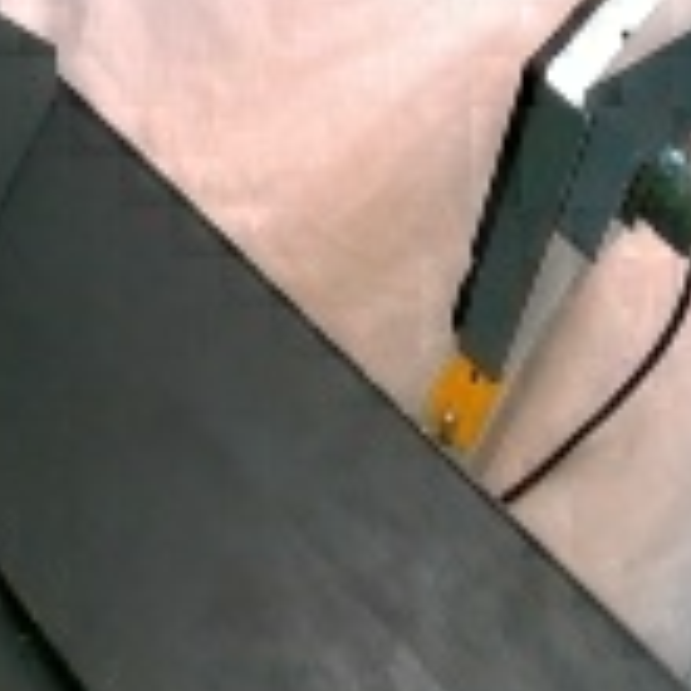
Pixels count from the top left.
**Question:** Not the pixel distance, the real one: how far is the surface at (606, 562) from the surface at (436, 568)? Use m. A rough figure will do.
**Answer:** 0.14 metres

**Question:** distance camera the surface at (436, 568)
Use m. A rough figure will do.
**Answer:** 0.50 metres

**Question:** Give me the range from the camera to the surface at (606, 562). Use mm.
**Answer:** 587 millimetres

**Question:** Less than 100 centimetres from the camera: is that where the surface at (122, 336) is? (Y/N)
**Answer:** Y

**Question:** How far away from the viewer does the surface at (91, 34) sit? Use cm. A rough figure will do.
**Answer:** 78 centimetres

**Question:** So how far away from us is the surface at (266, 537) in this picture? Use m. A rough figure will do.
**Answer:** 0.49 metres

